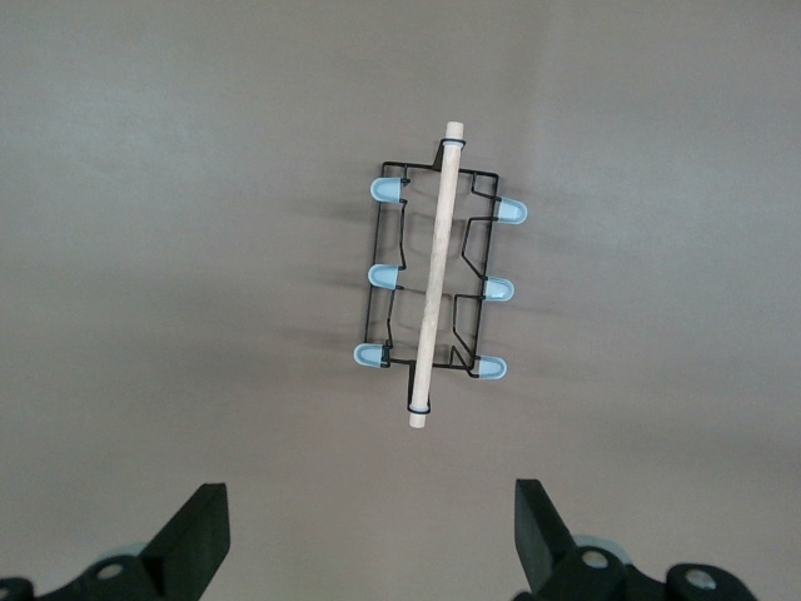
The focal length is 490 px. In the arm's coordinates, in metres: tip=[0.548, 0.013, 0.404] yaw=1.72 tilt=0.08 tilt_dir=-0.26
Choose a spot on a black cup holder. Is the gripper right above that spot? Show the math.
Black cup holder: pixel (481, 268)
Going straight down, the gripper lands at: (406, 302)
Gap right in the image ≈ 0.088 m
Gap up in the image ≈ 0.037 m
Image right, in the arm's axes = (cos(yaw), sin(yaw)) = (cos(1.72), sin(1.72)) = (-0.149, 0.989)
Image up, in the arm's axes = (-sin(yaw), cos(yaw)) = (-0.989, -0.149)
Move = gap right · image right + gap up · image up = 0.088 · (-0.149, 0.989) + 0.037 · (-0.989, -0.149) = (-0.050, 0.082) m
New position = tip + move = (0.548, 0.013) + (-0.050, 0.082) = (0.498, 0.095) m
Length of the move = √((-0.050)² + 0.082²) = 0.096 m
Lined up (within 0.02 m)? 0.096 ≥ 0.02, so no
